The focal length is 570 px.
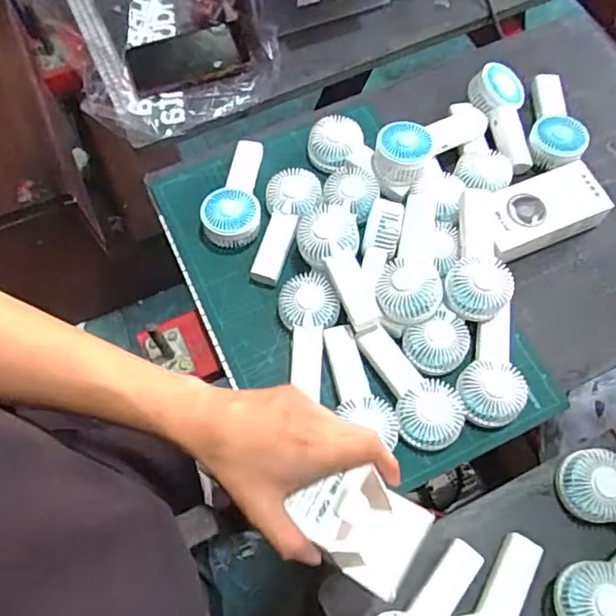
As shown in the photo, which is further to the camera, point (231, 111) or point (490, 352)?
point (231, 111)

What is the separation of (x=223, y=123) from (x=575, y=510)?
0.608 m

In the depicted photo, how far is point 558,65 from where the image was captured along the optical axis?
29.57 inches

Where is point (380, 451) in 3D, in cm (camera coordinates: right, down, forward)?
(5.2, 10.3, 40.7)

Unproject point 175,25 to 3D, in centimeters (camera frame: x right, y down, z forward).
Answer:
(-18.6, -39.8, 79.9)

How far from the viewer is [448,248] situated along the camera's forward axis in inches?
23.47

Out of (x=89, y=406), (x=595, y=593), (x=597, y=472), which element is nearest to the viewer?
(x=89, y=406)

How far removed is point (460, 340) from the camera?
0.578m

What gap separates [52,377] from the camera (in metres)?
0.389

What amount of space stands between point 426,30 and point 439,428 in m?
0.573

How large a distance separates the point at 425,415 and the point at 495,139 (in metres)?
0.358

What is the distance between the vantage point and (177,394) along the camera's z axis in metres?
0.406

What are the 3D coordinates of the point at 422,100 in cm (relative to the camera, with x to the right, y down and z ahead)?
(15.2, -27.6, 75.5)

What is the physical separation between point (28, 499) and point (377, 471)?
0.830 ft

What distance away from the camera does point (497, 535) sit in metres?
0.534

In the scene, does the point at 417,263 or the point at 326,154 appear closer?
the point at 417,263

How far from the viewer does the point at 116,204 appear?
1730 millimetres

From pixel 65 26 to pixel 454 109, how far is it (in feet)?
1.830

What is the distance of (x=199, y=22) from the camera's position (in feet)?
2.603

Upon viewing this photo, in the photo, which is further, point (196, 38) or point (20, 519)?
point (196, 38)

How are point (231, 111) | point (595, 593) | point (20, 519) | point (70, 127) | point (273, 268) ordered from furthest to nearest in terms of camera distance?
1. point (70, 127)
2. point (231, 111)
3. point (273, 268)
4. point (595, 593)
5. point (20, 519)

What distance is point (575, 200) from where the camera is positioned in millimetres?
632

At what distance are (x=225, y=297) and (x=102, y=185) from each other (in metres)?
1.292
